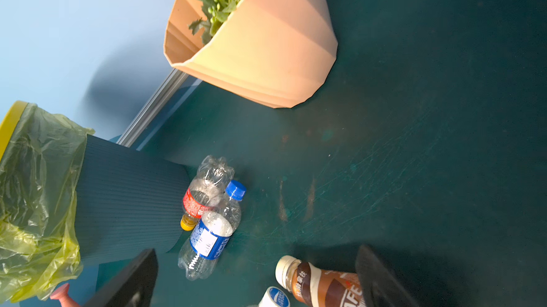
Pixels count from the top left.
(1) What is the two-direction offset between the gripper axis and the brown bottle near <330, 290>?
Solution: right 7.5 centimetres and down 11.8 centimetres
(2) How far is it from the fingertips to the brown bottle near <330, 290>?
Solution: 14.9 centimetres
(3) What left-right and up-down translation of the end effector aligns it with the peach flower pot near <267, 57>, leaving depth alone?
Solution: right 2.2 centimetres and up 6.0 centimetres
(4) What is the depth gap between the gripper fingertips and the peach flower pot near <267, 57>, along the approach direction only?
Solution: 17.4 centimetres
